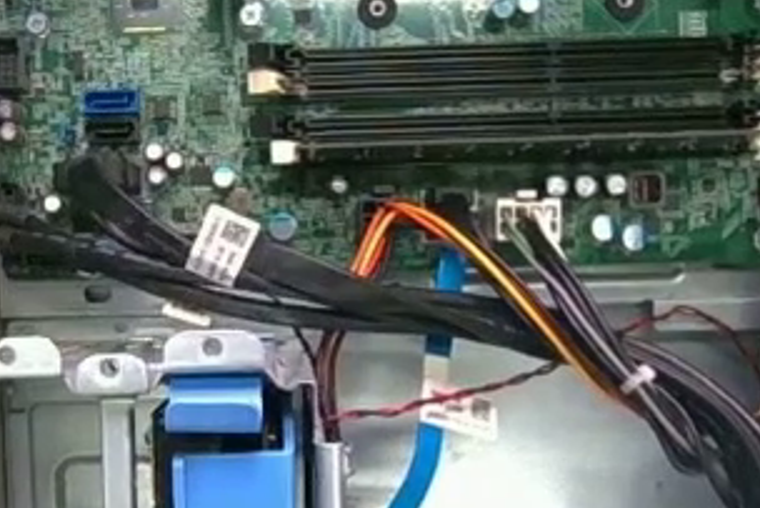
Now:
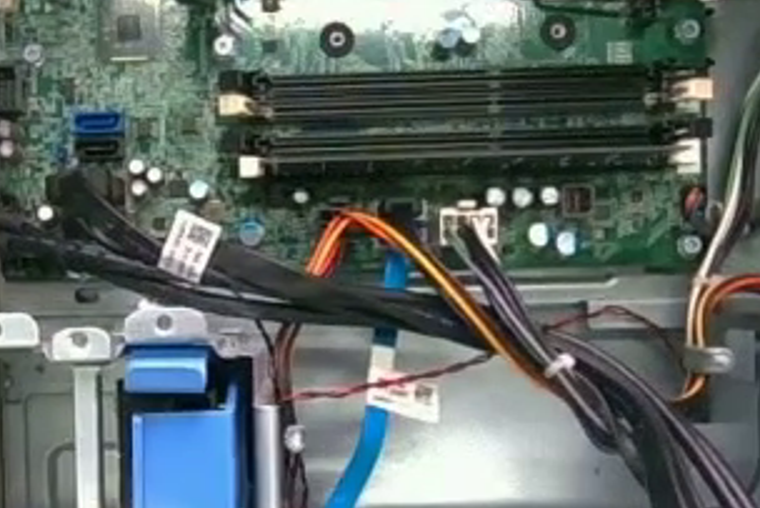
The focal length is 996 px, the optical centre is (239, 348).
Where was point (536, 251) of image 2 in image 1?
[599, 245]
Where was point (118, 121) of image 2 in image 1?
[133, 100]
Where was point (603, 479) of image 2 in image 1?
[667, 493]
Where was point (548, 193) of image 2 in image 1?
[615, 182]
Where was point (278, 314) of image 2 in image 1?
[320, 320]
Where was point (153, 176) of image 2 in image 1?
[173, 162]
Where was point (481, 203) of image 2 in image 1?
[541, 193]
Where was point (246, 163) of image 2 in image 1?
[279, 149]
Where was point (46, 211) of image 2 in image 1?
[53, 201]
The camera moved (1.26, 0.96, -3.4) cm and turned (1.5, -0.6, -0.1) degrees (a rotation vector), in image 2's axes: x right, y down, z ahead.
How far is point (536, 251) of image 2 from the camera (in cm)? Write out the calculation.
In image 1: (599, 245)
Lens distortion: small
Corrected for the turn = (599, 245) rotated by (-1.5, 0.6, 0.1) degrees = (610, 272)
Disparity in x = 610 − 536 = 74 px
Pixels from centre = 610 − 239 = 371 px
Depth = (focal length × move right − pixels from centre × move ahead) ÷ disparity = (996 × 1.26 − 371 × (-3.4)) ÷ 74 = (1254.96 − (-1261.4)) ÷ 74 = 2516.36 ÷ 74 = 34.0 cm
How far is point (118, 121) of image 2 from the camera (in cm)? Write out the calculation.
In image 1: (133, 100)
Lens distortion: small
Corrected for the turn = (133, 100) rotated by (-1.5, 0.6, 0.1) degrees = (145, 128)
Disparity in x = 145 − 118 = 27 px
Pixels from centre = 145 − 239 = -94 px
Depth = (focal length × move right − pixels from centre × move ahead) ÷ disparity = (996 × 1.26 − (-94) × (-3.4)) ÷ 27 = (1254.96 − 319.6) ÷ 27 = 935.36 ÷ 27 = 34.6 cm
